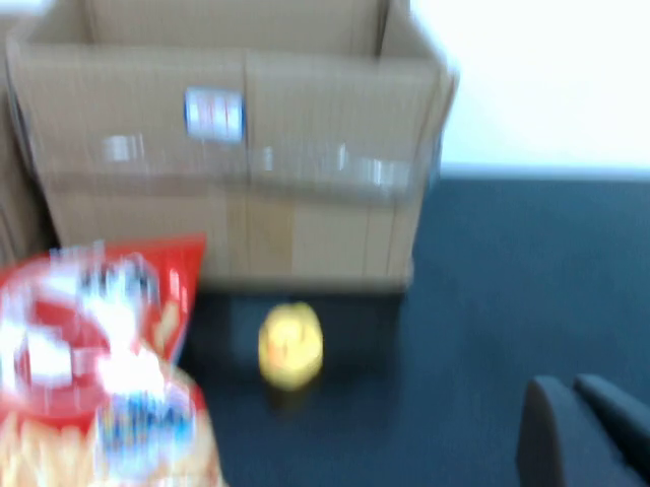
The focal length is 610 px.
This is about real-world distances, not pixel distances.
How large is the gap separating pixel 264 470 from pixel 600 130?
0.546 m

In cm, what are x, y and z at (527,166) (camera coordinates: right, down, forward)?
(23.9, -10.7, 72.0)

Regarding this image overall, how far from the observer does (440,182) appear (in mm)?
670

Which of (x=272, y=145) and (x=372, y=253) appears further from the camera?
(x=372, y=253)

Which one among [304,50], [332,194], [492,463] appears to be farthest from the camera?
[304,50]

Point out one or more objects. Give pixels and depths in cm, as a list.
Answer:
- red shrimp-chip bag [96, 376]: 34.7 cm
- yellow rubber duck [290, 345]: 42.8 cm

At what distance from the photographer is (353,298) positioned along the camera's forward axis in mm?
516

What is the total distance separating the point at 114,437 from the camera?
32.8cm

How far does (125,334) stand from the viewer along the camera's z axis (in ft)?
1.200

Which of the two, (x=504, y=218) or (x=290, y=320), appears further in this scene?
(x=504, y=218)

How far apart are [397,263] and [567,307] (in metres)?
0.150

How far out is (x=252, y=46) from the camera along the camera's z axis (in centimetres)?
56.3

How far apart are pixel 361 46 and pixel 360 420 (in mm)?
345

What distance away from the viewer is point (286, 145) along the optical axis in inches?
17.03

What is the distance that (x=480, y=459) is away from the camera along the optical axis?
0.405 meters

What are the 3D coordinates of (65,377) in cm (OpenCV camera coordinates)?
(-14.2, 6.6, 34.5)

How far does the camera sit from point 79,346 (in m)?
0.358

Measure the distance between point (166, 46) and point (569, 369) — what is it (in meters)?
0.435
